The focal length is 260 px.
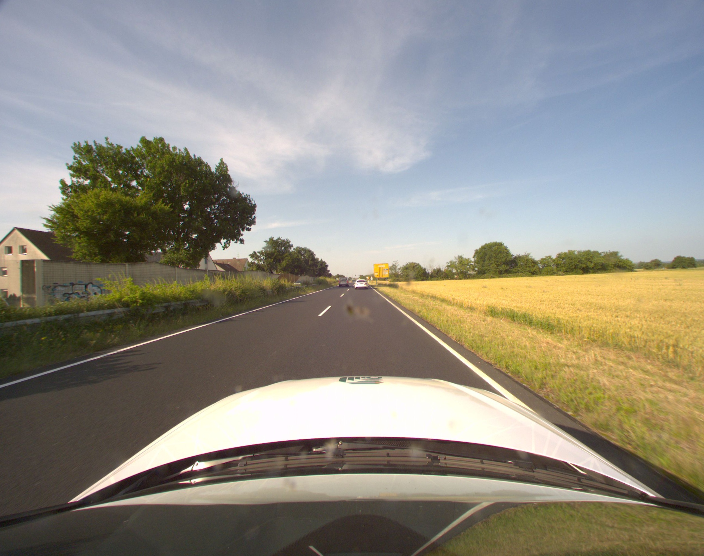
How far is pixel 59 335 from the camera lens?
6.06 metres

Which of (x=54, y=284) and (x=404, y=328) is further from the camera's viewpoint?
(x=54, y=284)

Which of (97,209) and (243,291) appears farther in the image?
(97,209)

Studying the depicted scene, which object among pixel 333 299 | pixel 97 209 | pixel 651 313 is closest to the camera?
pixel 651 313

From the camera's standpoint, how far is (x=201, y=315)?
10839 millimetres

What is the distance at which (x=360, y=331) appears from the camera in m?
7.78

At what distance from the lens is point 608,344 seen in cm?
745

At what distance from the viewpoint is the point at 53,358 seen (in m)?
5.41

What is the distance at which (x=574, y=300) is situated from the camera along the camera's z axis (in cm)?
1580

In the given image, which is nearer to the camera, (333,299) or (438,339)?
(438,339)

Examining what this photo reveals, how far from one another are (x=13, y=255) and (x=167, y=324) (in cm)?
4778

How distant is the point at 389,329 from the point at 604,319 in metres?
8.06

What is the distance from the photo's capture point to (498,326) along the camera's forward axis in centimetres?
809

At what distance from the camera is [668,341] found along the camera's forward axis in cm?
630

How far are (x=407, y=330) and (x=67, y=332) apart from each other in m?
8.57

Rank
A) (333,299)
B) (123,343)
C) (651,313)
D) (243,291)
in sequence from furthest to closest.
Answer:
(333,299) > (243,291) > (651,313) > (123,343)

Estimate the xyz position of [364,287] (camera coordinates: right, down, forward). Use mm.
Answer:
(1085, 1436, 36334)

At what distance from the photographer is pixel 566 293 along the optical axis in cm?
2194

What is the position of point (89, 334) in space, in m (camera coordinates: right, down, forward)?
(-6.34, 1.36, 6.25)

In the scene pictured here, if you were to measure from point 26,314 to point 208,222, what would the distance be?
3259 cm

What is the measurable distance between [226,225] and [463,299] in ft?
102

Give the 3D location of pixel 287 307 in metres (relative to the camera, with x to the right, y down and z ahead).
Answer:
(-3.77, 1.69, 14.36)

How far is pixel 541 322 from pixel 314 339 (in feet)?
30.0
